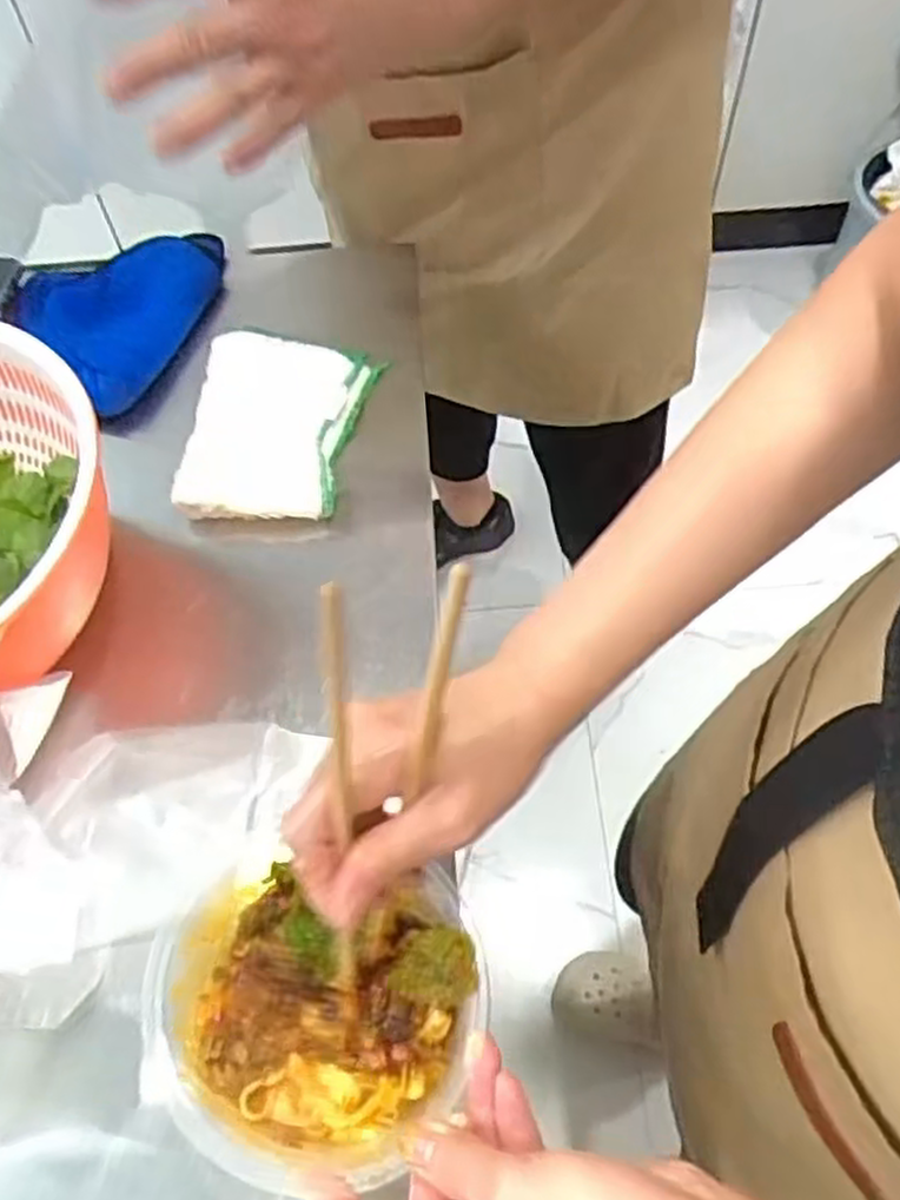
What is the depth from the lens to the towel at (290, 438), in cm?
62.5
